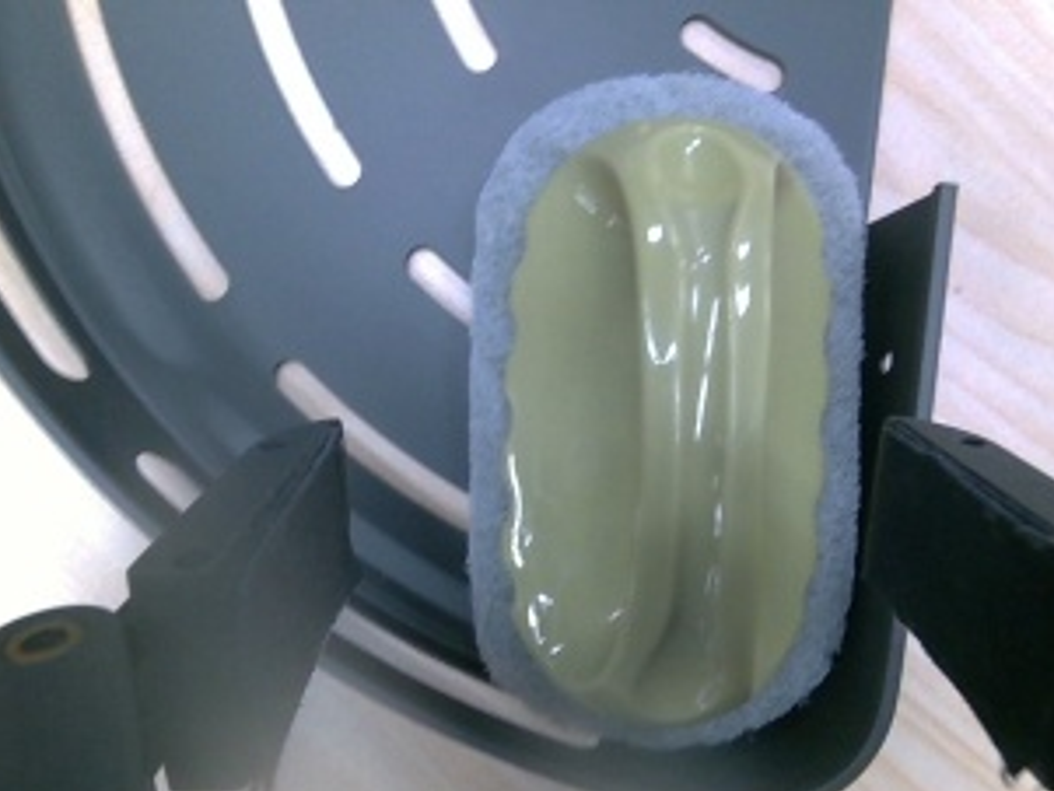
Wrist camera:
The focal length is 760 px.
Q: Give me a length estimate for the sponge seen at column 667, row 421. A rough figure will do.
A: 13 cm.
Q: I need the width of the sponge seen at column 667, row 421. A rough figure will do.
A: 8 cm.
